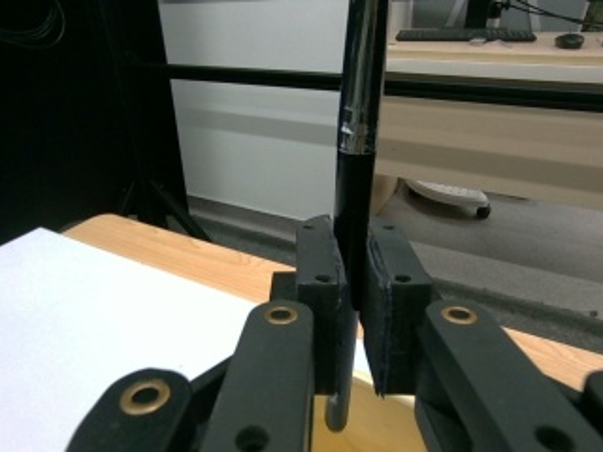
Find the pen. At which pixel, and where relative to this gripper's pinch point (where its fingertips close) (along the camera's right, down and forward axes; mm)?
[357,142], offset (0, -24, -28)

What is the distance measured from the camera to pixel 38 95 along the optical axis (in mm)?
1227

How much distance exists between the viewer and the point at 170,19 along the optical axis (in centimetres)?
148.4

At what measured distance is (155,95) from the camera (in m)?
1.404

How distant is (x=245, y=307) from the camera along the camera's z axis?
1.361ft

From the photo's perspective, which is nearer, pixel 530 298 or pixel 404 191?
pixel 530 298

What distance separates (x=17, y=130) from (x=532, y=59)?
1438 millimetres

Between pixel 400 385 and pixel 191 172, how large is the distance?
1.890m

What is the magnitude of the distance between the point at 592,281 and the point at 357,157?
164.6cm

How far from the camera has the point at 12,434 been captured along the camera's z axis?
0.999ft

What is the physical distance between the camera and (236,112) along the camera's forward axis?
1609 millimetres

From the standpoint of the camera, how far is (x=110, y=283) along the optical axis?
462 millimetres

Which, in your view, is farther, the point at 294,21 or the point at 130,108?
the point at 130,108

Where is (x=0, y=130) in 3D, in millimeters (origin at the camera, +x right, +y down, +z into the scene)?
(-841, -267, 1156)

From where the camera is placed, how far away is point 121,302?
43.3 cm

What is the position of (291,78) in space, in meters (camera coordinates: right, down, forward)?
(-0.027, -0.390, 1.079)

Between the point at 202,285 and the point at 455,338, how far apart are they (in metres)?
0.414

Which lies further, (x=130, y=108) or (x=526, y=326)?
(x=130, y=108)
